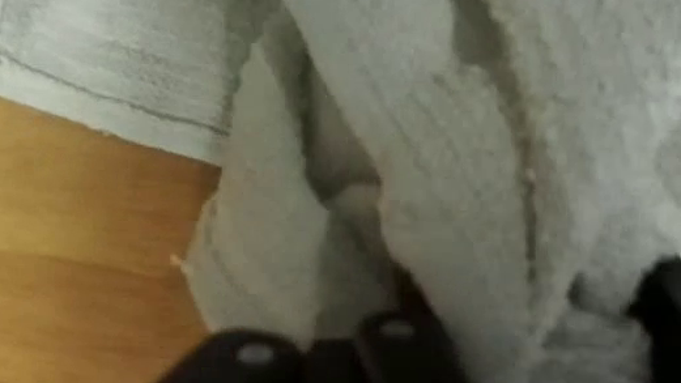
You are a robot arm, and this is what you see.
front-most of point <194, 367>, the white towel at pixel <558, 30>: Point <194, 367>
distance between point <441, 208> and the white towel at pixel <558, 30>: 1.4 inches
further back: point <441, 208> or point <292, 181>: Point <292, 181>
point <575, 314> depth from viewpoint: 5.7 inches
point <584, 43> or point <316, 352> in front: Point <316, 352>
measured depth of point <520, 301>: 5.6 inches
